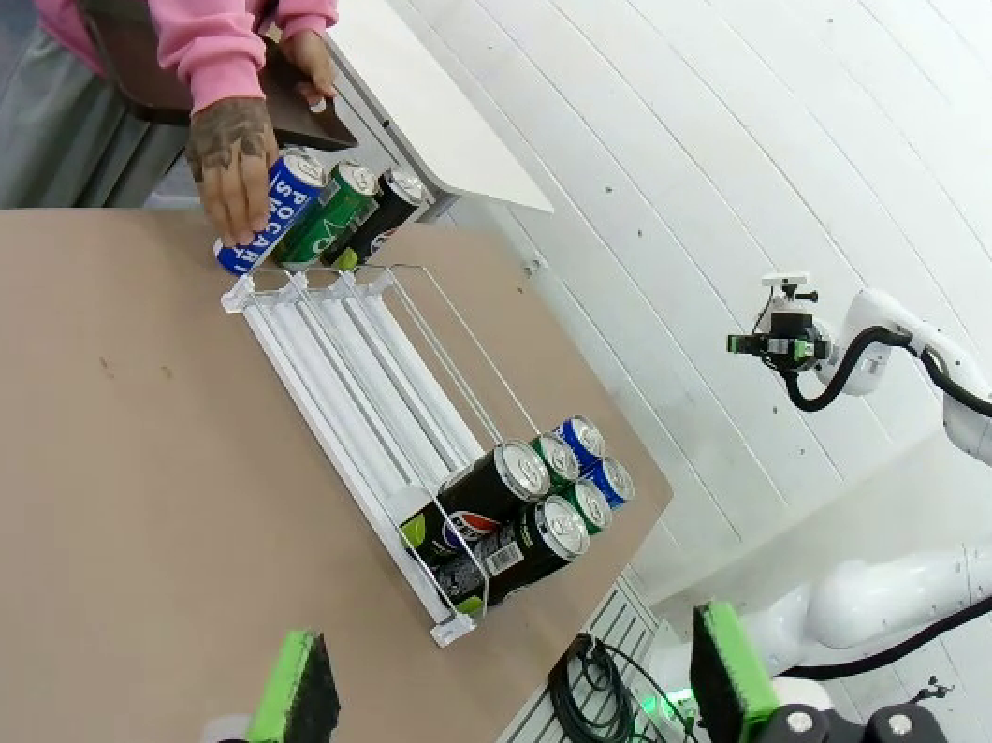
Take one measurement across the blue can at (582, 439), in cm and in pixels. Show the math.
Actual size ≈ 5.2 cm
Opposite edges: (567, 419), (598, 461)
Size in the image = √((598 − 567)² + (461 − 419)²) = 52 px
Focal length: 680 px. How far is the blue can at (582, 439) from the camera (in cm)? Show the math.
Distance = focal length × actual size / size in the image = 680 × 5.2 / 52 = 68.0 cm
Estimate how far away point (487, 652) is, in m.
0.606
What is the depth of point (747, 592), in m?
2.130
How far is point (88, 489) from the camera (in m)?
0.387
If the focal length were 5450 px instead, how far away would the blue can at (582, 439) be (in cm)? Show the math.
Distance = focal length × actual size / size in the image = 5450 × 5.2 / 52 = 545.0 cm
